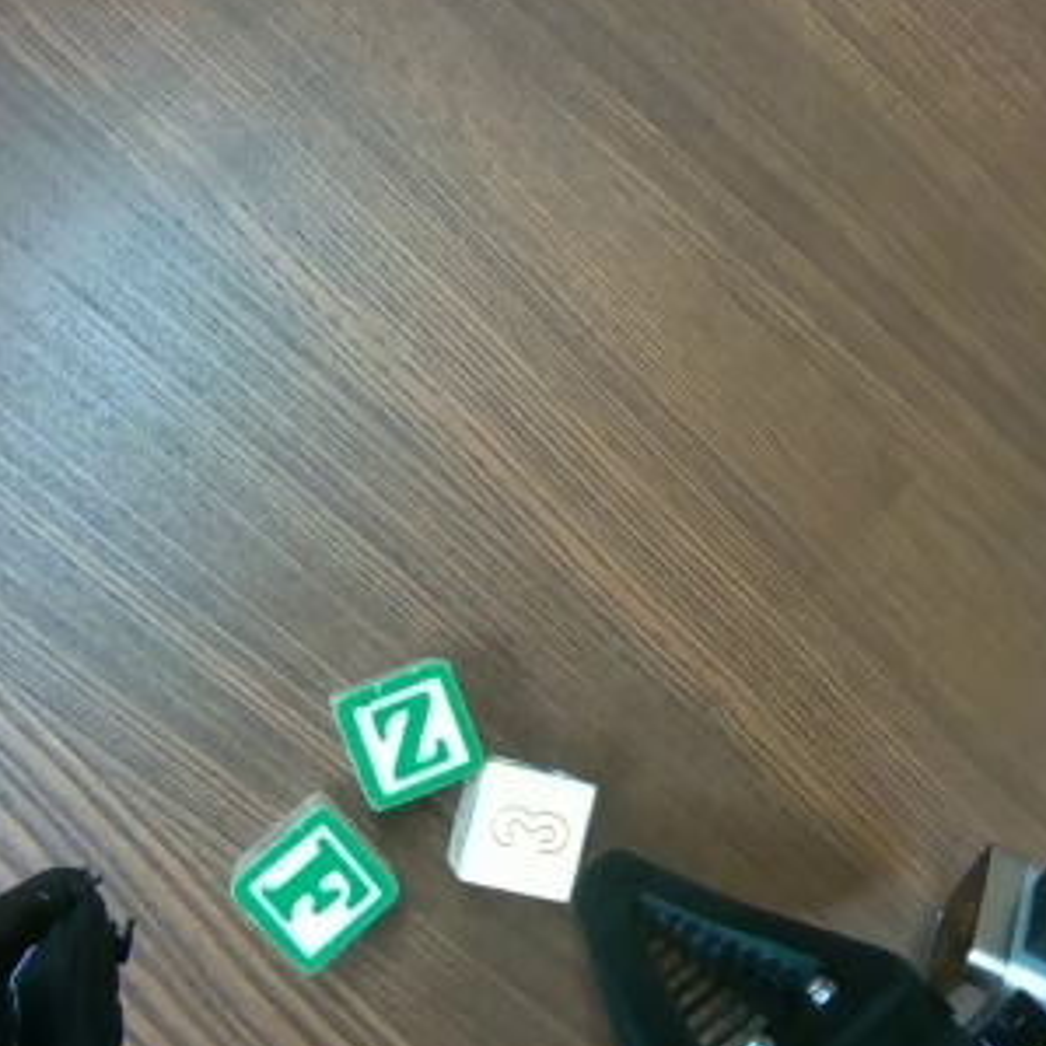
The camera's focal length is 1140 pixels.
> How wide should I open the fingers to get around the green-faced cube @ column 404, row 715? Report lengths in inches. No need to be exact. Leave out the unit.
1
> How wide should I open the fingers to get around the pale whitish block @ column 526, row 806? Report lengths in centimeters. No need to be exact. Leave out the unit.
3
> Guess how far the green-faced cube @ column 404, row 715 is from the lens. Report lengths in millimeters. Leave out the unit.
279
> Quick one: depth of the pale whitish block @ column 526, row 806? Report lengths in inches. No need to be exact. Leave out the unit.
11
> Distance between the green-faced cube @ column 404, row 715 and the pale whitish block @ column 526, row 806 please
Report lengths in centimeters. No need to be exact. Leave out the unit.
4
